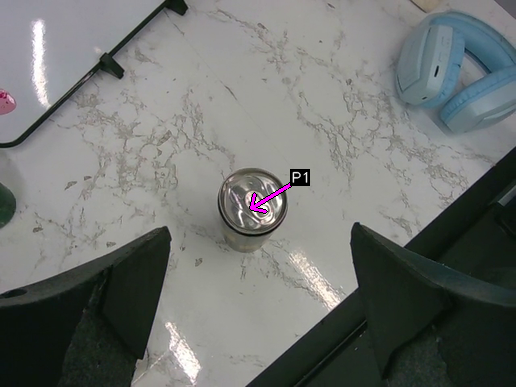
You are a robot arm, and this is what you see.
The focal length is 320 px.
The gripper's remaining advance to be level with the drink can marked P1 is 68 mm.
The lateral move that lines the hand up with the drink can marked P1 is 6 mm to the left.
